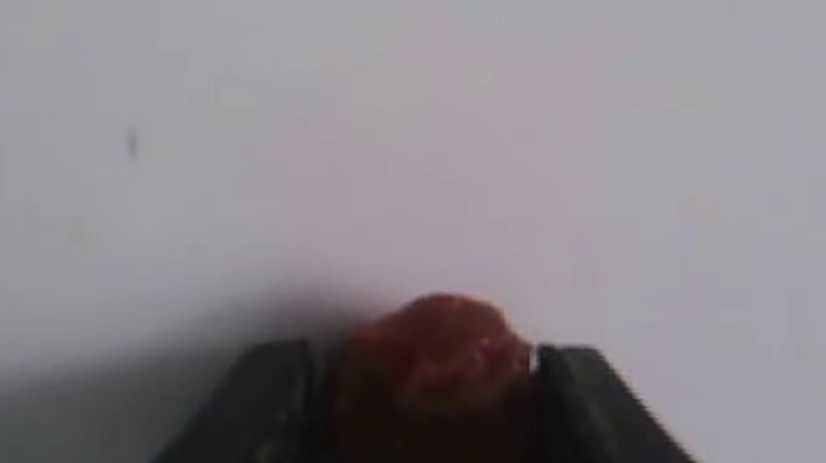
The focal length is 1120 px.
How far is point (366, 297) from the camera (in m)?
0.125
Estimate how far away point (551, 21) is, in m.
0.121
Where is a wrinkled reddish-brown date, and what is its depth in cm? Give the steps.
Pixel: (427, 386)
Edge pixels: (321, 431), (531, 436)
Apparent size = sqrt((531 - 321)^2 + (436 - 431)^2) = 210 px
True size: about 2.1 cm
Depth = focal length * true size / apparent size = 1120 * 2.1 / 210 = 11.2 cm
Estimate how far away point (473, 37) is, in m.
0.119
